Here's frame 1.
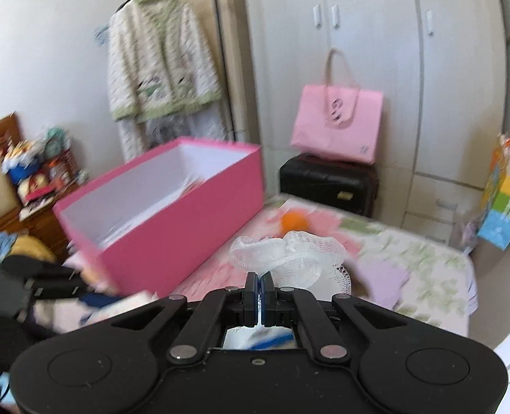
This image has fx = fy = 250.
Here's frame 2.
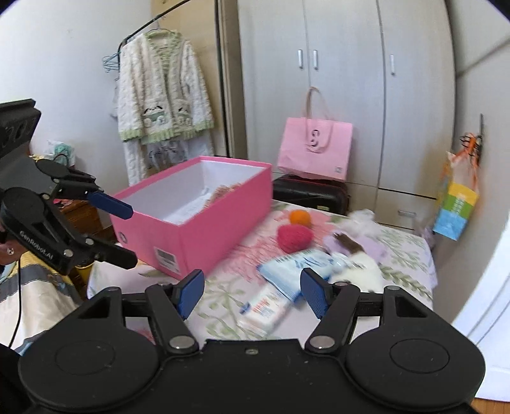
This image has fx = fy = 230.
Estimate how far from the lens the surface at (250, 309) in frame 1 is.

~9.5 cm

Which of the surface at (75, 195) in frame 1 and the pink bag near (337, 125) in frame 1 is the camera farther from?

The pink bag near (337, 125) in frame 1

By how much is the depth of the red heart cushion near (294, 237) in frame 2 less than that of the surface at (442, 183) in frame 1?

40.4 cm

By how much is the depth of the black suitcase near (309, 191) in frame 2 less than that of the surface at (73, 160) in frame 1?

24.8 cm

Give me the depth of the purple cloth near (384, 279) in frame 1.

~28.2 cm

